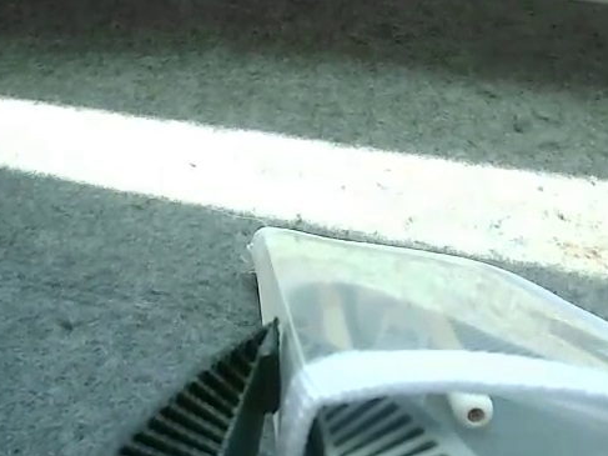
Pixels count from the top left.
<question>distance camera the spot at [376, 185]
Report lengths in cm.</question>
<answer>33.5</answer>
<question>What is the distance between the camera and the spot at [412, 275]? Report lengths in cm.</question>
<answer>28.9</answer>
<question>camera to the spot at [381, 221] longer than camera to the spot at [500, 81]? True or false?</question>
<answer>False</answer>
<question>Say the depth of the spot at [483, 70]. Report lengths in cm.</question>
<answer>39.2</answer>
<question>Depth estimate for the spot at [386, 135], please. Report lengths in cm.</question>
<answer>35.7</answer>
<question>From where this photo was taken, how far away is the spot at [383, 430]? Report lengths in cm.</question>
<answer>9.5</answer>
